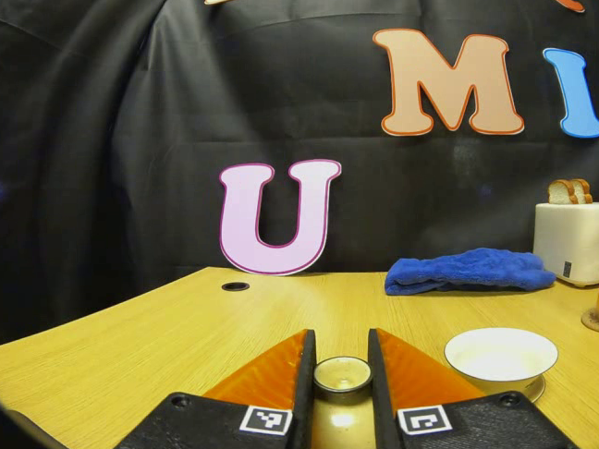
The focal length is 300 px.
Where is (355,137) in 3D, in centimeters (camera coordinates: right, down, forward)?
(12.4, -22.4, 63.3)

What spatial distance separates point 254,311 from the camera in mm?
413

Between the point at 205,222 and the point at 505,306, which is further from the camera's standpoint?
the point at 205,222

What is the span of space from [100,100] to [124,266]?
0.480 meters

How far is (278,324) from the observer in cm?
36.8

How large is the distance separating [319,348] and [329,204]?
0.422 meters

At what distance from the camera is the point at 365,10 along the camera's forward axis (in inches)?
22.67

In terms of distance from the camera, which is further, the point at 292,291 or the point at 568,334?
the point at 292,291

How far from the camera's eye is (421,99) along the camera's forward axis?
1.874ft

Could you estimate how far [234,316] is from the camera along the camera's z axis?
393 mm

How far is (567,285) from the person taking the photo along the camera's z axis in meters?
0.353

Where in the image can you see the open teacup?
(500, 355)

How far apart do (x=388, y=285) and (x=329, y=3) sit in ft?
2.691

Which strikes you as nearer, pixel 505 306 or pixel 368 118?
pixel 505 306

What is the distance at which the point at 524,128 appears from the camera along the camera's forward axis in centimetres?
52.4

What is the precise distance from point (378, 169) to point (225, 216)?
37.0 cm

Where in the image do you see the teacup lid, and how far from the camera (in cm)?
[342, 374], 11.0 cm

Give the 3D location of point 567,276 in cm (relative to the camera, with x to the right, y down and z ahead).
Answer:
(45.5, 12.1, 35.1)

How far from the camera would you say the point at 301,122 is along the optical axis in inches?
25.87
